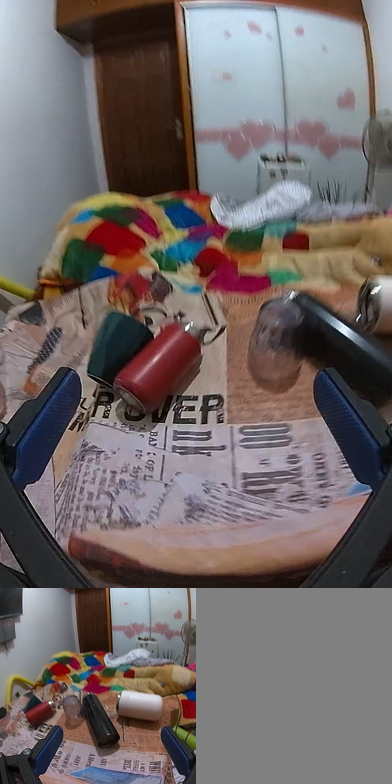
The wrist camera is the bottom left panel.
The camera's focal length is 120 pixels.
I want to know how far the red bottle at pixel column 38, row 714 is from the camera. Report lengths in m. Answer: 0.393 m
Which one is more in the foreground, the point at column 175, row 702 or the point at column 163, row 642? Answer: the point at column 175, row 702
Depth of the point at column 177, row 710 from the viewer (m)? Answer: 0.457 m
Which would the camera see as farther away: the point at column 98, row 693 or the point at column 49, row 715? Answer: the point at column 98, row 693
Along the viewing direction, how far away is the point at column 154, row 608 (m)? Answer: 1.556 m
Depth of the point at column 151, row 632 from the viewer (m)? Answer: 1.799 m
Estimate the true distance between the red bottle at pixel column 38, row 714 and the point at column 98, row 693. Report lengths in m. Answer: 0.371 m
